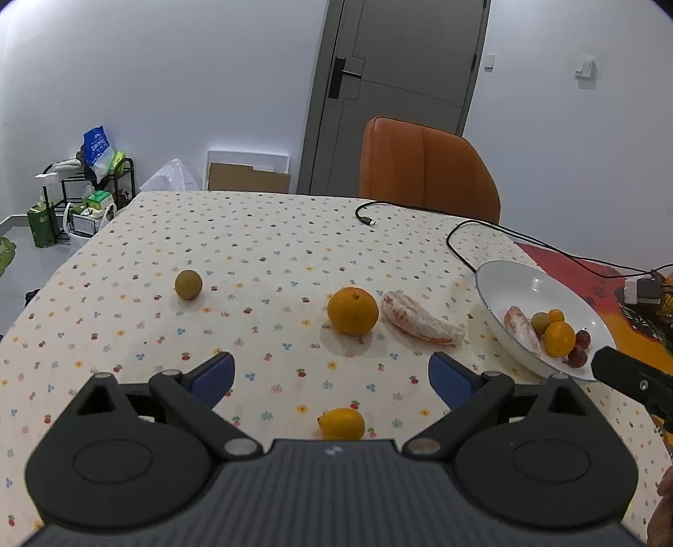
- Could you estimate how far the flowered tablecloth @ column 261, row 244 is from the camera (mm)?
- 364 mm
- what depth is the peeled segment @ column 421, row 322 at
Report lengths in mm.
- 265 mm
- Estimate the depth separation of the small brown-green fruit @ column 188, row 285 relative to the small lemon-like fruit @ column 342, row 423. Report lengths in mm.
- 83 mm
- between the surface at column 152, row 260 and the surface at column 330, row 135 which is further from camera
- the surface at column 330, row 135
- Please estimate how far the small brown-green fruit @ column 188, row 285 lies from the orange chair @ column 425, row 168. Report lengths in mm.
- 646 mm
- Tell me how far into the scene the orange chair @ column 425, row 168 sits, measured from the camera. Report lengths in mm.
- 718 mm
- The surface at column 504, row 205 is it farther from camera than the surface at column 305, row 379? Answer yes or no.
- yes
